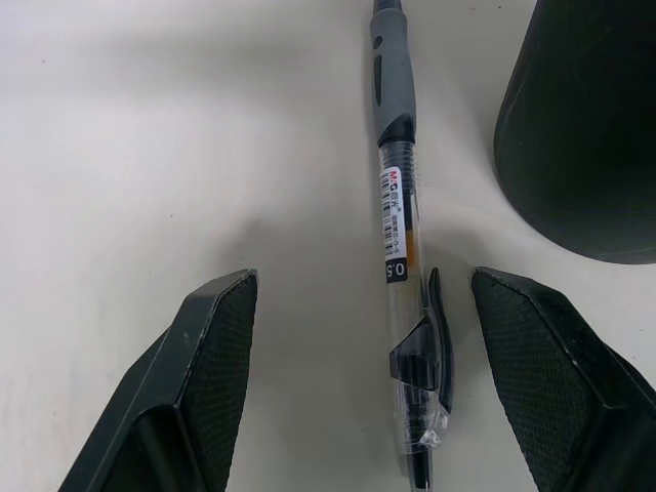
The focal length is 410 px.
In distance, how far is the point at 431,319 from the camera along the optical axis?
0.332 ft

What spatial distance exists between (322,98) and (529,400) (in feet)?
0.338

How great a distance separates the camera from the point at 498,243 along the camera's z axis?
0.113 meters

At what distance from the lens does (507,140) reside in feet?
0.329

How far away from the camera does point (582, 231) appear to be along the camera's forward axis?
0.096 meters

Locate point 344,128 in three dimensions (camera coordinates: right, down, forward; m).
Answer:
(0.005, -0.037, 0.127)

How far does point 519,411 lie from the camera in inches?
3.13

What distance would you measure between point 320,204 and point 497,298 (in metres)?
0.056

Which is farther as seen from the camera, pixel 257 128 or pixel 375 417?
pixel 257 128

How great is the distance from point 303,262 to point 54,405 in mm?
81

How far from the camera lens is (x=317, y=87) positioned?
13.2cm

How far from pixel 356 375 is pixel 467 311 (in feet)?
0.114

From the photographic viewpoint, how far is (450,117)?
0.124m

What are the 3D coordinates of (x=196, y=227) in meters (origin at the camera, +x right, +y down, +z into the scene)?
(-0.040, -0.006, 0.122)

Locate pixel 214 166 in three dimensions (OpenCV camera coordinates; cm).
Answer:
(-3.6, -2.5, 12.7)

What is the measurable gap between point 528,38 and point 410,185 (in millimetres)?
43

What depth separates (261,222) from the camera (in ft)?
0.396

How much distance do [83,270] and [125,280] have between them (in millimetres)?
15

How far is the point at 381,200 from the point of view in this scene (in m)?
0.120
